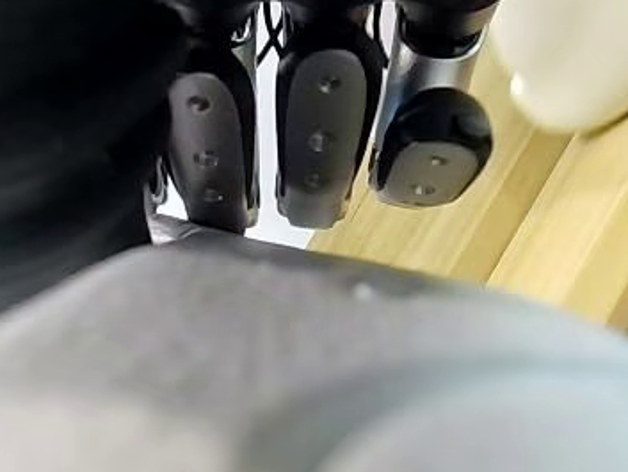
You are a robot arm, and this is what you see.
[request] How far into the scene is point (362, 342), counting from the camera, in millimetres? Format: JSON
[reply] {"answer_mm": 97}
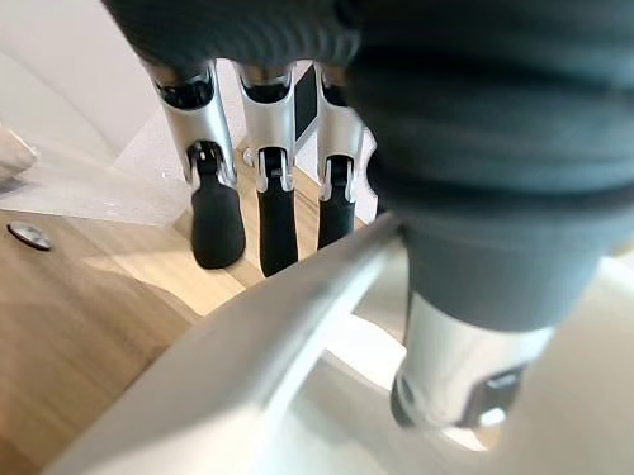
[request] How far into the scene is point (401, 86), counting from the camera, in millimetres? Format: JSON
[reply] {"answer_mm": 53}
